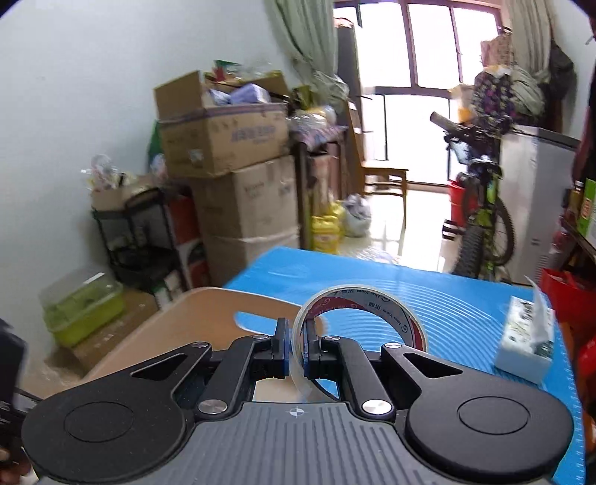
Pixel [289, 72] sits 158 centimeters from the camera.
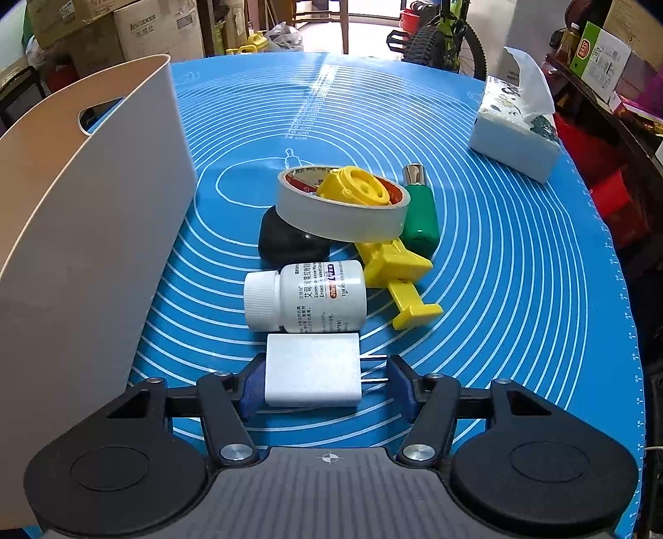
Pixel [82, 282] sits 10 centimeters from the camera.
